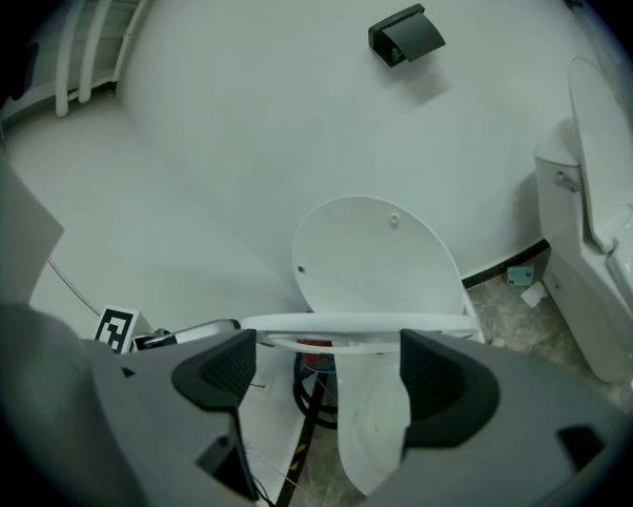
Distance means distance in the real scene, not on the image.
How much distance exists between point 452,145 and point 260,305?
3.586ft

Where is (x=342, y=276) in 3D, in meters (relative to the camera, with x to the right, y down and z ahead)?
(0.060, 0.053, 0.361)

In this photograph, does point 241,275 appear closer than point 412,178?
No

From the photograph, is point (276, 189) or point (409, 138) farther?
point (276, 189)

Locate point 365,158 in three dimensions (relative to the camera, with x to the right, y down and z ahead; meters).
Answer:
(0.159, -0.314, 0.460)

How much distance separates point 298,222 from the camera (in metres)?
0.699

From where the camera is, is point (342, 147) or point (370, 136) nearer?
point (370, 136)

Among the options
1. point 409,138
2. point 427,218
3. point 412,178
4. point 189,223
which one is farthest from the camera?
point 189,223

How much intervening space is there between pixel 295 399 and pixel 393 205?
0.974m

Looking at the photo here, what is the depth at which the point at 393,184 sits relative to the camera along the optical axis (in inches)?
19.02

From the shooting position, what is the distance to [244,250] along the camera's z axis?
91.9 centimetres

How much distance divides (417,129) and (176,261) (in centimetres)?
107.5

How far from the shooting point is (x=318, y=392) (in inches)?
28.59

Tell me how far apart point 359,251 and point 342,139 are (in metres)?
0.391

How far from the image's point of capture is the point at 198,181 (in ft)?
2.313

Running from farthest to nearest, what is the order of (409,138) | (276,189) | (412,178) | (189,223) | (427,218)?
(189,223)
(276,189)
(427,218)
(412,178)
(409,138)

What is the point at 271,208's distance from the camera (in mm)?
692

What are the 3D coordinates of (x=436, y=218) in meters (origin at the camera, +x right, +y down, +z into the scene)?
(0.452, -0.133, 0.498)

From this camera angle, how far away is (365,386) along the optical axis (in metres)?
0.341

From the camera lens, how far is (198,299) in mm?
619

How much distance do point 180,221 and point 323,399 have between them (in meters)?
1.237

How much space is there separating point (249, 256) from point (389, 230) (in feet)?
2.825

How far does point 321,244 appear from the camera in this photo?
34.2cm
